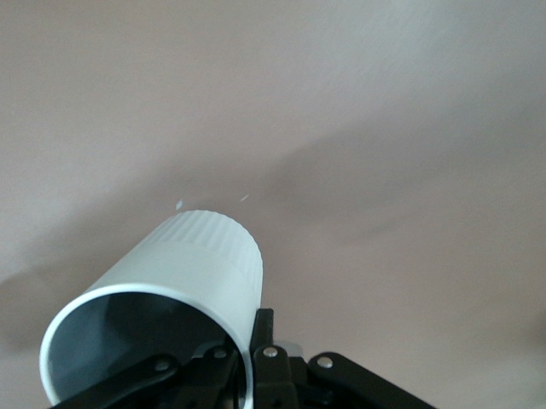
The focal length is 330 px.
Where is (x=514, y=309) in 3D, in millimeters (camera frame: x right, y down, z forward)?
(271, 118, 369)

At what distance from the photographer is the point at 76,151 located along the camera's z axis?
0.33 m

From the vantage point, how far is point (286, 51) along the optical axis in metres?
0.30

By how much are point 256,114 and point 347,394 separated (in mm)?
267

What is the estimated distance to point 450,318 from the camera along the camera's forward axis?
374mm

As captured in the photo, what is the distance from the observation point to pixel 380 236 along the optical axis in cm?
34.9

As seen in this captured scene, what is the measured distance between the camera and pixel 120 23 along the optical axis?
0.975ft

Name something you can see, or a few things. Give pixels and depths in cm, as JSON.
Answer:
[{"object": "cup", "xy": [171, 290], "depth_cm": 11.5}]

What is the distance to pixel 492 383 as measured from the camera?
15.66 inches

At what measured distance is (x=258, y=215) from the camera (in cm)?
34.5

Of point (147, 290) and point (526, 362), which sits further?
point (526, 362)

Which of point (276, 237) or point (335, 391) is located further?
point (276, 237)

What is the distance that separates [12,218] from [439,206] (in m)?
0.45

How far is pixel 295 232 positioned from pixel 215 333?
0.18 metres

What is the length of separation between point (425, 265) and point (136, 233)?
0.31m

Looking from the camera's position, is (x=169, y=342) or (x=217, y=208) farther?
(x=217, y=208)

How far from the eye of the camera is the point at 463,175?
328mm

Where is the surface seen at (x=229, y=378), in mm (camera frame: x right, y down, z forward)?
(-15, 55, 104)
